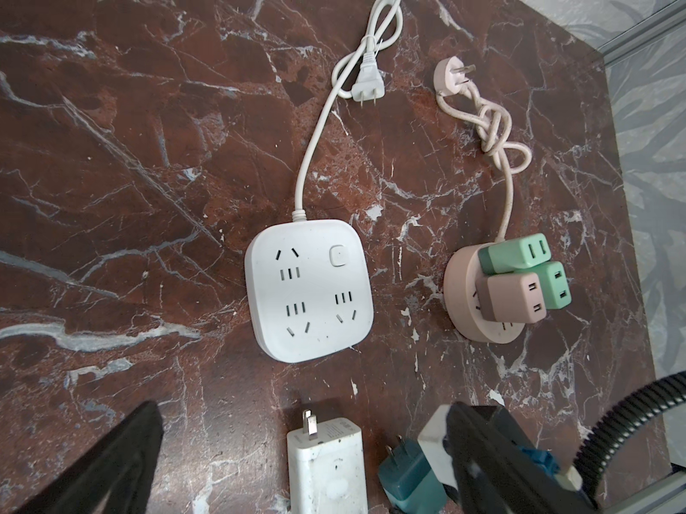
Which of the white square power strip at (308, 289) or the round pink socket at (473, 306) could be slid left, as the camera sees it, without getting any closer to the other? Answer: The white square power strip.
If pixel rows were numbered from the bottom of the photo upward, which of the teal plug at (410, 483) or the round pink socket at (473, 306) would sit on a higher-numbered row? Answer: The round pink socket.
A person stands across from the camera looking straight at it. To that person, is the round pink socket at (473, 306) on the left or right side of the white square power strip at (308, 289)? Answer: Left.
